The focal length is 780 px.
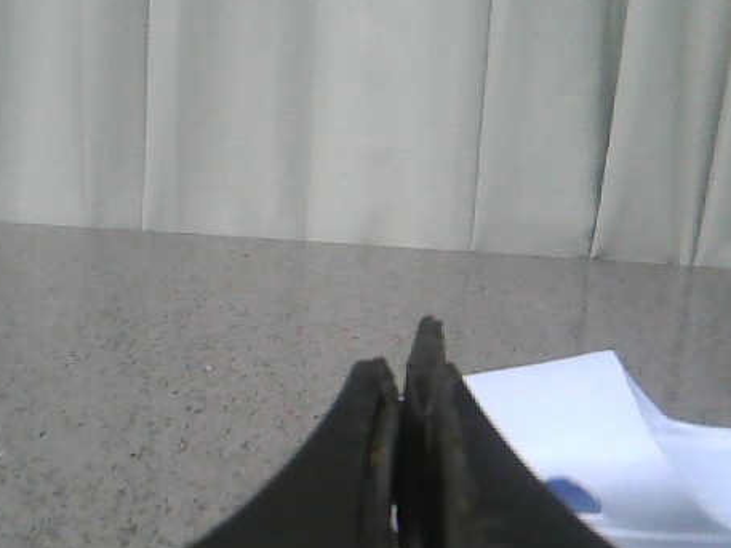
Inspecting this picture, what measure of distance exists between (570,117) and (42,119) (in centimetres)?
49.3

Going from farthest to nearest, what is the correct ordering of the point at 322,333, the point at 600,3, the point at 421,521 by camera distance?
the point at 600,3
the point at 322,333
the point at 421,521

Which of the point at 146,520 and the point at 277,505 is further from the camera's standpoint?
the point at 146,520

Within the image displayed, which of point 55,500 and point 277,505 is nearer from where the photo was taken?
point 277,505

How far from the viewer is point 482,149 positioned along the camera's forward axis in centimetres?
73.5

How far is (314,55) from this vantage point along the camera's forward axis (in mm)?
720

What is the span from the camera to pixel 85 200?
0.771 m

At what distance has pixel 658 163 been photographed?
730 millimetres

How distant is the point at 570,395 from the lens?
1.049 ft

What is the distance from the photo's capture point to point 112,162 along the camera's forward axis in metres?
0.758

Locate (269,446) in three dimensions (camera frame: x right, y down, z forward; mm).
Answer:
(-45, 81, 379)

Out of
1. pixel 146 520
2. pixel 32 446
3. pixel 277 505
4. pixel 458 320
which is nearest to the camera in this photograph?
pixel 277 505

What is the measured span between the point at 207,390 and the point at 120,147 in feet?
1.288

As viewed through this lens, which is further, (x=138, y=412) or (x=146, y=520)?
(x=138, y=412)

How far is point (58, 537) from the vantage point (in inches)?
12.15

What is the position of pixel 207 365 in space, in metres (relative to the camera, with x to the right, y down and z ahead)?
(-0.093, 0.053, 0.471)

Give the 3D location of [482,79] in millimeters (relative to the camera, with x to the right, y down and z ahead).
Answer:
(108, -181, 717)

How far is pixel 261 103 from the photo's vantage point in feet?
2.413

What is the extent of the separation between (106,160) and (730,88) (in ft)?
1.936

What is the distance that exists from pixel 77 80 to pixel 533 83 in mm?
421

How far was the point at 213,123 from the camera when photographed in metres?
0.743

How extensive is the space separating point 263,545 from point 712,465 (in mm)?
318

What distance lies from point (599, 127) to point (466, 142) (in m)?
0.127
